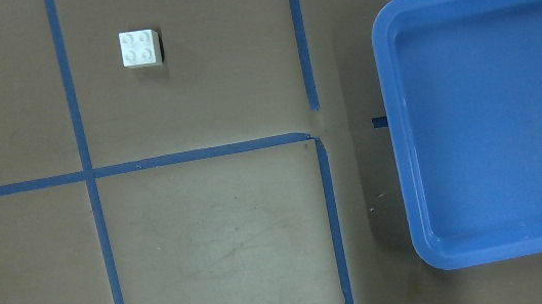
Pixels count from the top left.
depth from camera for the block
Options: 43.7 cm | 30.0 cm | 20.6 cm | 14.1 cm
-> 43.7 cm
gripper aperture needed for the block?
Options: 10.6 cm | 3.5 cm | 2.0 cm | 6.1 cm
-> 3.5 cm
